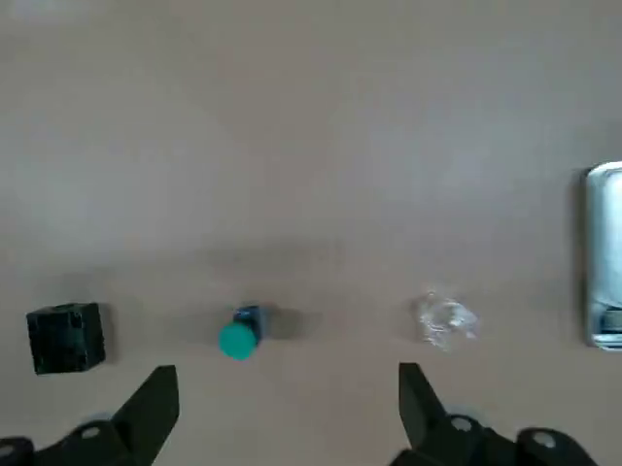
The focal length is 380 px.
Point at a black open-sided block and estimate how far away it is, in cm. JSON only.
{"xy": [65, 334], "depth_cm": 44.4}
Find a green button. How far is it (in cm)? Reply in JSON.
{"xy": [236, 340], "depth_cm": 37.8}
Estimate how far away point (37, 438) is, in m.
0.490
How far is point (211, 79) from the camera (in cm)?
43.4
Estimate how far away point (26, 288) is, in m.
0.475
